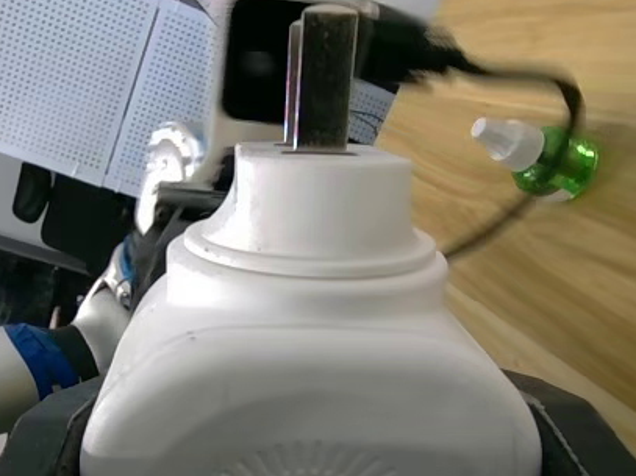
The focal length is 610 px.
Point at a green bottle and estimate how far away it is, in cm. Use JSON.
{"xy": [525, 147], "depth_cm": 37.2}
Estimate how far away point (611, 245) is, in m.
0.36
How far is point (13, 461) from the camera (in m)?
0.07
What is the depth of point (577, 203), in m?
0.39
